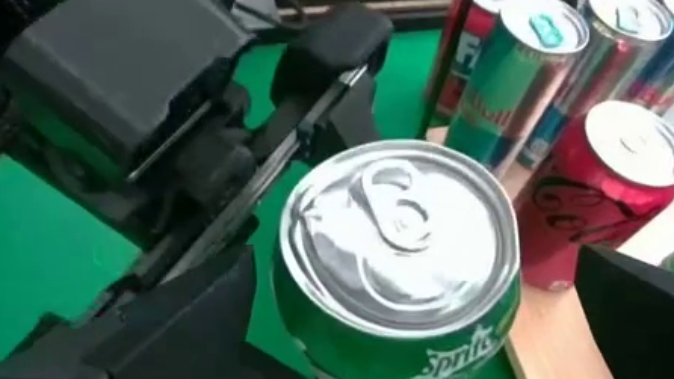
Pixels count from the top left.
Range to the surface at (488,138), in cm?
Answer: Around 31.0 cm
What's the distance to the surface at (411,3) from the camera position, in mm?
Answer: Around 524 mm
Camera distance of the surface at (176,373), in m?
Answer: Around 0.075 m
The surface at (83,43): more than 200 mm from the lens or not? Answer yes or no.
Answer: No
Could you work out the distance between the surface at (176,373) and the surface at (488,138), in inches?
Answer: Around 10.7 in
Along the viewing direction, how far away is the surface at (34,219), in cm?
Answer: Around 36.6 cm
